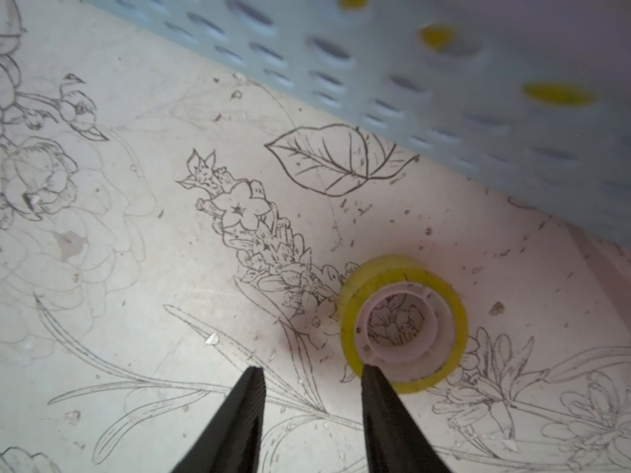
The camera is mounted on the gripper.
What depth does the camera see the surface at (93, 194) at? Answer in inches. Reply in plain English.
=> The camera is 4.1 inches from the surface at (93, 194).
Find which of the surface at (98, 33) and the surface at (153, 424) lies farther from the camera. Reply in plain English.
=> It would be the surface at (153, 424).
Work out how far the surface at (42, 280) is from the camera's viewpoint. Answer in inches. Reply in plain English.
=> 4.4 inches from the camera.
depth from camera for the surface at (285, 354)
Answer in inches. Reply in plain English.
=> Estimated at 4.5 inches.
